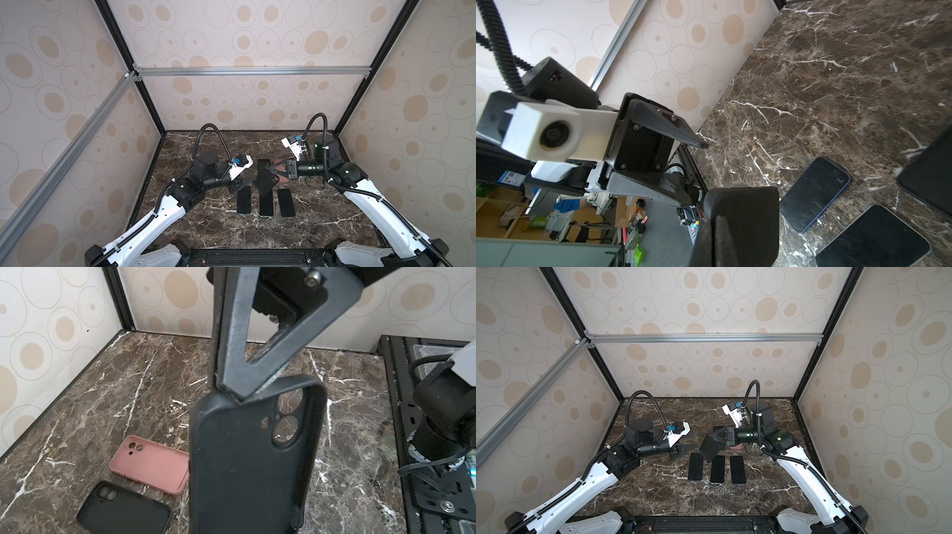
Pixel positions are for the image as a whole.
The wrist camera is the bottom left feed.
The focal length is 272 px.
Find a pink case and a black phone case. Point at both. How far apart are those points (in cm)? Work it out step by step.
Pink case: at (151, 465), depth ≈ 48.8 cm
Black phone case: at (252, 488), depth ≈ 15.6 cm
Offset across the image ≈ 13.5 cm
Depth offset = 48.8 − 15.6 = 33.2 cm
Straight-line distance = √(offset across the image² + depth offset²) = √(13.5² + 33.2²) = 35.8 cm
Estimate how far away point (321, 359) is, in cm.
62.2
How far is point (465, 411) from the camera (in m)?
0.33
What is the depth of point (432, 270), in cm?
53.7
